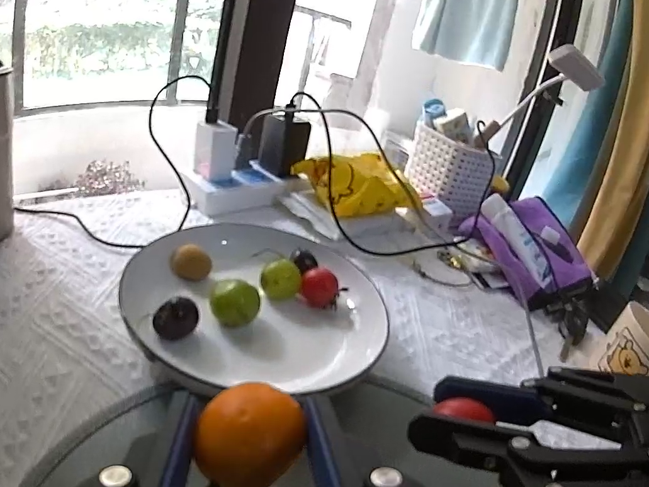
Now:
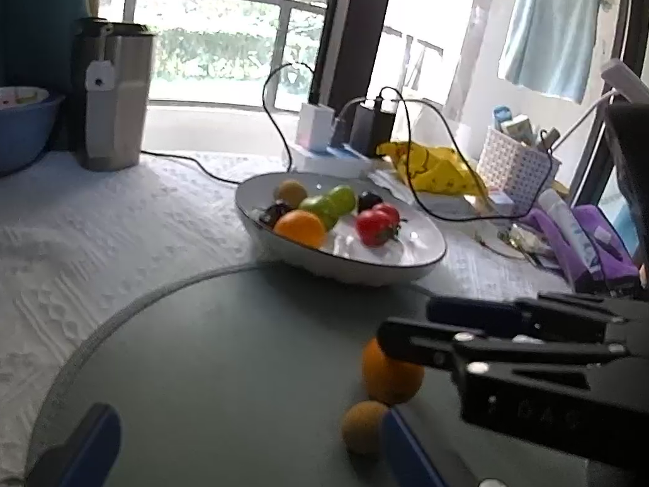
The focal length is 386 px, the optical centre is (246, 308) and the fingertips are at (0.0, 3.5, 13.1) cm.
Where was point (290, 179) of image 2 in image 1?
[188, 243]
